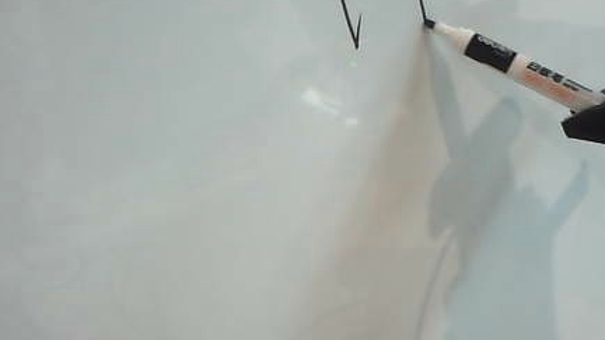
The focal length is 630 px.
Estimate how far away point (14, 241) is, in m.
0.320
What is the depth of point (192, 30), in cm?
32.6
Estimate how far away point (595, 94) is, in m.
0.360
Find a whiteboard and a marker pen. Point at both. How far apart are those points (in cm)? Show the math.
Whiteboard: at (202, 231), depth ≈ 36.7 cm
Marker pen: at (482, 49), depth ≈ 39.3 cm
Offset in the image plane ≈ 20.1 cm
Depth offset = 39.3 - 36.7 = 2.6 cm
Total distance = √(offset in the image plane² + depth offset²) = √(20.1² + 2.6²) = 20.3 cm
